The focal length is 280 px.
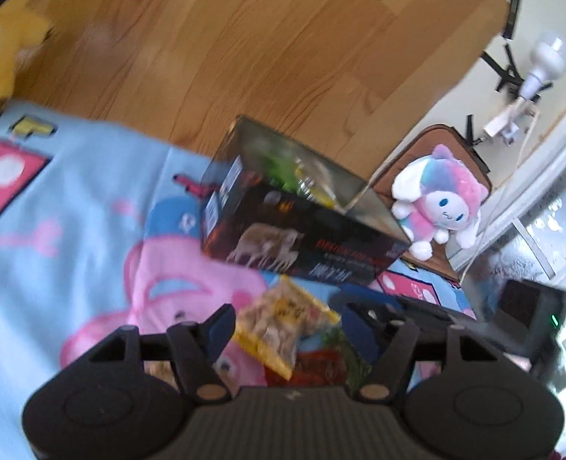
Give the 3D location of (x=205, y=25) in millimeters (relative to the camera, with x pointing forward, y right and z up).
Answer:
(262, -98, 255)

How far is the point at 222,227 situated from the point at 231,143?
0.256 feet

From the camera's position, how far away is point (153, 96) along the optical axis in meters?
0.29

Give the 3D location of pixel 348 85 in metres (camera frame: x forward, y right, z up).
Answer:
(0.360, 0.094, 0.214)

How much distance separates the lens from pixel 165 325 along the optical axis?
0.15m

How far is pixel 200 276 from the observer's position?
198mm

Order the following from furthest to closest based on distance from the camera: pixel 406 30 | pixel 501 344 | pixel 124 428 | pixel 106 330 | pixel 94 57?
pixel 406 30 > pixel 94 57 > pixel 501 344 > pixel 106 330 > pixel 124 428

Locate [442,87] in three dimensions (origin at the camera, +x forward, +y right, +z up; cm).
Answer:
(36.9, 26.9, 24.9)

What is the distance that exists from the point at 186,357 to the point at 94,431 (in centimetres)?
3.7

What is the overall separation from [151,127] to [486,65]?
56.1 cm

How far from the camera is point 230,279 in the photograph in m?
0.21

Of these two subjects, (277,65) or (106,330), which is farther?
(277,65)

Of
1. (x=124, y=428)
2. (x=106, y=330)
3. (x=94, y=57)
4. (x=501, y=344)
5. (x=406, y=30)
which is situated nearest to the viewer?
(x=124, y=428)

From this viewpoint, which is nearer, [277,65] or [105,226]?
[105,226]

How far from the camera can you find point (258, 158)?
8.19 inches

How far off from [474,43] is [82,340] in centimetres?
60.6

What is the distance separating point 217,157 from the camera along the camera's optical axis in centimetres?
25.8

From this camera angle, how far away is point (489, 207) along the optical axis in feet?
2.04

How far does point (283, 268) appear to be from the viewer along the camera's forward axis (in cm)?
24.4

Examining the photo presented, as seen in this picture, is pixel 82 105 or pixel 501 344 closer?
pixel 501 344

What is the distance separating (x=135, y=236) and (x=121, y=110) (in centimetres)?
19.3

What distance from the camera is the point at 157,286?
17.0cm

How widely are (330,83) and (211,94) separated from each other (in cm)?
16.8
